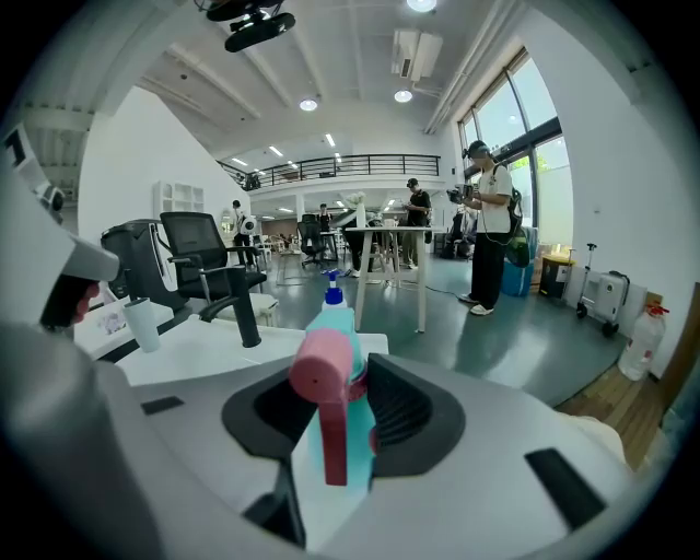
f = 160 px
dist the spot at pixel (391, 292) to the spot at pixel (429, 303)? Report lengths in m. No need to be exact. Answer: Straight-line distance, the spot at pixel (391, 292) to the spot at pixel (429, 303): 0.5 meters.
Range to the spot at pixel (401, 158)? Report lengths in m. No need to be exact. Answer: The z-distance from the camera to the spot at pixel (401, 158) is 4.7 meters.
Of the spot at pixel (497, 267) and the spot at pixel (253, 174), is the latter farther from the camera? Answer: Yes
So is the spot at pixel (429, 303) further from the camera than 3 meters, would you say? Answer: No
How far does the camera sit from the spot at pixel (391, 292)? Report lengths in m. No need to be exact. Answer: By my estimate, the spot at pixel (391, 292) is 1.9 meters from the camera.
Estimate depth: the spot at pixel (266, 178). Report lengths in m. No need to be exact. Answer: The spot at pixel (266, 178) has a depth from the camera of 5.3 meters.
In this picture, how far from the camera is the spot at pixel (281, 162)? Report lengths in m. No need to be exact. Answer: The spot at pixel (281, 162) appears at a camera distance of 5.1 meters.
